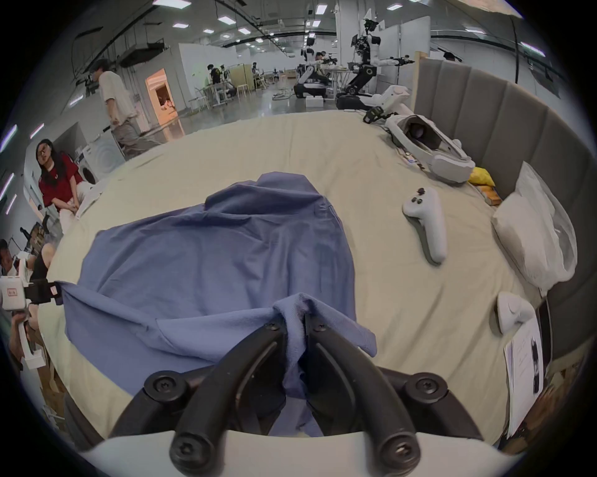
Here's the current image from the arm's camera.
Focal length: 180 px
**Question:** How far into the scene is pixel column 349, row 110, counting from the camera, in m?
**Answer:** 0.660

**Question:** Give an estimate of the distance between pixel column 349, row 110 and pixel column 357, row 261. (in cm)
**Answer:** 78.7

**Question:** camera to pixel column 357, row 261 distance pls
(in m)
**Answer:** 0.212

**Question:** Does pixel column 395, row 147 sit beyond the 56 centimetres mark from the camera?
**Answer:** nope

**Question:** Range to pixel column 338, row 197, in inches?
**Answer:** 11.2

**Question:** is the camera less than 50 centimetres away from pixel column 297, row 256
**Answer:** yep

